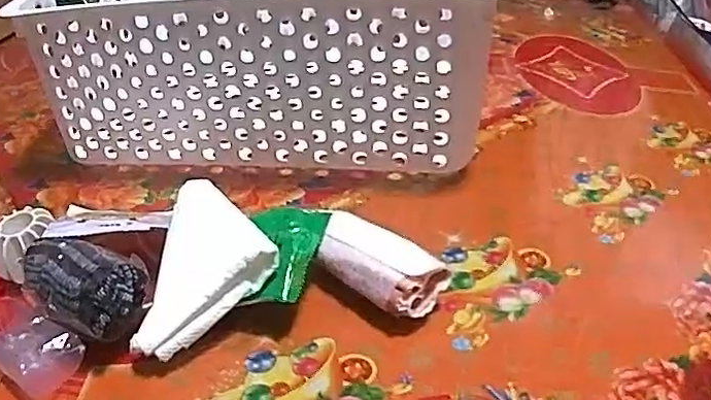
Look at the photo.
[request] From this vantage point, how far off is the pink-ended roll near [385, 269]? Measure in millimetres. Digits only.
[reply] 282
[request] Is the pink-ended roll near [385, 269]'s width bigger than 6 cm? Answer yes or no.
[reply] No
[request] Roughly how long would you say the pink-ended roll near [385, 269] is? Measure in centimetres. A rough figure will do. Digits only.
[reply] 6
